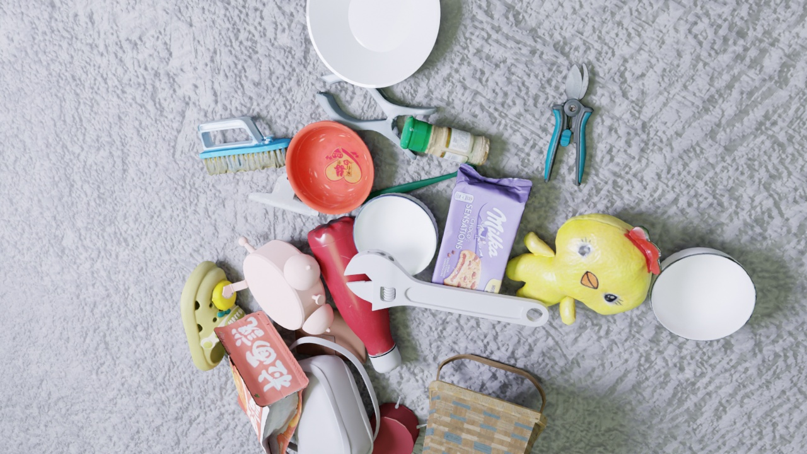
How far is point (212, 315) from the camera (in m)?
0.885
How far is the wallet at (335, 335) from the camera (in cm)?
91.4
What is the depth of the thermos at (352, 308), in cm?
84.3
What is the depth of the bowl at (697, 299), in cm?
70.6
